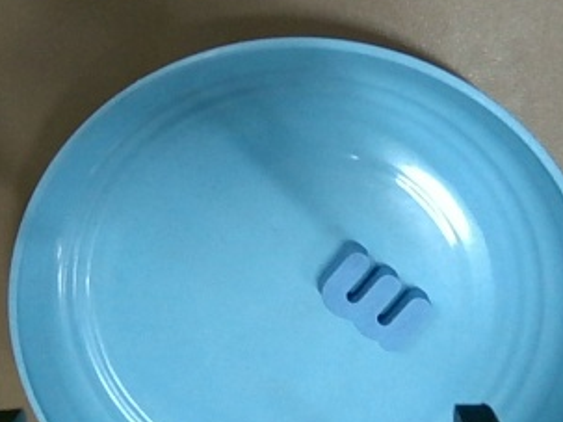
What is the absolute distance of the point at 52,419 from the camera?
0.858ft

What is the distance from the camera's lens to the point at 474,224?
0.798 ft

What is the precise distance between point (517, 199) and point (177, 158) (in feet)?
0.369

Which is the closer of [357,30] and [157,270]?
[357,30]

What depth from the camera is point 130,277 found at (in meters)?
0.257

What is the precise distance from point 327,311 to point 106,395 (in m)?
0.087

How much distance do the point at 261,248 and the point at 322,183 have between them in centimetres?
3.2

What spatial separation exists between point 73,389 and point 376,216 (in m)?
0.126

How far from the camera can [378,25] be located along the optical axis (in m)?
0.231

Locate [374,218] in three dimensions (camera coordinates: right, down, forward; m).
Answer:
(0.032, 0.002, 0.246)

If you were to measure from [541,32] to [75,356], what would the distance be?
196 mm

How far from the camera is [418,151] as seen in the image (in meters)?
0.235

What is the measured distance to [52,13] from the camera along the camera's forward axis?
0.235 metres

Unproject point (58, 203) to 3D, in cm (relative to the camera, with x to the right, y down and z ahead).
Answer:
(-7.3, -0.3, 23.6)

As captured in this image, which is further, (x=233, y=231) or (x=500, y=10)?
(x=233, y=231)

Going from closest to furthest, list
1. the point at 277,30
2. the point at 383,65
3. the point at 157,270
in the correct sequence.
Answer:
the point at 383,65, the point at 277,30, the point at 157,270

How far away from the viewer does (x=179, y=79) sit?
217mm

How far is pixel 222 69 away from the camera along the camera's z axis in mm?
217

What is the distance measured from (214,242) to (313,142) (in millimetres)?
50

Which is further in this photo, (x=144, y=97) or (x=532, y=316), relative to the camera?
(x=532, y=316)

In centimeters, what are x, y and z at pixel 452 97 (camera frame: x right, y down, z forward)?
(5.2, -3.5, 21.6)

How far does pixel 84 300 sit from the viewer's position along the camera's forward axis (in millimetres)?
259

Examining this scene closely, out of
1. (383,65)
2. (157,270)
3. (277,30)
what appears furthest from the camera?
(157,270)
